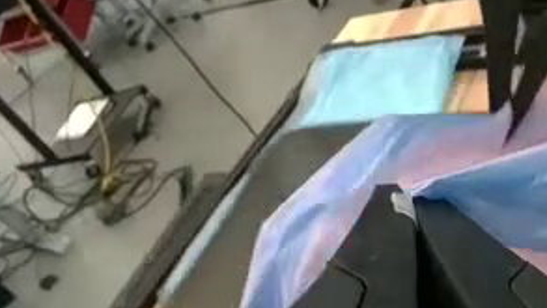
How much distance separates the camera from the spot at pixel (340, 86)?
33.3 inches
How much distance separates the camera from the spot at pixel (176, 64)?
148.2 inches
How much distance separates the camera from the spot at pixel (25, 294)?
104.7 inches
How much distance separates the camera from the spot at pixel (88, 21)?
174.2 inches
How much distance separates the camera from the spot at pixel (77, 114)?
137.6 inches
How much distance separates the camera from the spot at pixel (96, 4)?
178.6 inches
